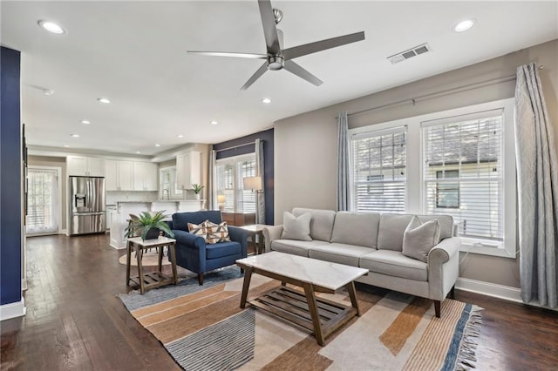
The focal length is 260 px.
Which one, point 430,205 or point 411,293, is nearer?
point 411,293

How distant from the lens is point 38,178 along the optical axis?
25.8 ft

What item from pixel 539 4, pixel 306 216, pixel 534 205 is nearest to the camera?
pixel 539 4

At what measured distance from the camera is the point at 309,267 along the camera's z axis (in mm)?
2562

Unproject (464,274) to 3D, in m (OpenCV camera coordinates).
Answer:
(2.27, 1.09, 3.21)

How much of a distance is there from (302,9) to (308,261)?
2342 millimetres

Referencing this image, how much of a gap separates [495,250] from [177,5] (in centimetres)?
401

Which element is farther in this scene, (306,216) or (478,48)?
(306,216)

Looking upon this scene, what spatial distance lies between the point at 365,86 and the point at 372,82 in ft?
0.50

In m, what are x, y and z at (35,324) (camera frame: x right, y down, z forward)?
(-2.27, 1.29, 2.44)

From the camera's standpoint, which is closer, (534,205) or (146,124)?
(534,205)

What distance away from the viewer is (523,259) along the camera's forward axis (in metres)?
2.72

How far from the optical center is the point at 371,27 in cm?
238

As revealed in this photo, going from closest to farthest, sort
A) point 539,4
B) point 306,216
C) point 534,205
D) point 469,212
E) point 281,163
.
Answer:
point 539,4 → point 534,205 → point 469,212 → point 306,216 → point 281,163

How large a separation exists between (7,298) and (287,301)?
108 inches

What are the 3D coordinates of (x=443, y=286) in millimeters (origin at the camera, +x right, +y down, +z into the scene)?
(1579, 976, 2516)

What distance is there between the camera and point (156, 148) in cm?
827

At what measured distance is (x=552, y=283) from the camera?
8.43ft

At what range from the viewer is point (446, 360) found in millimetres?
1892

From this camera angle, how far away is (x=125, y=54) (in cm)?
274

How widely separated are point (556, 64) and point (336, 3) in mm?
2443

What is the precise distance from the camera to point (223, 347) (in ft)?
6.75

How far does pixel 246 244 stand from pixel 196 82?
2.41 m
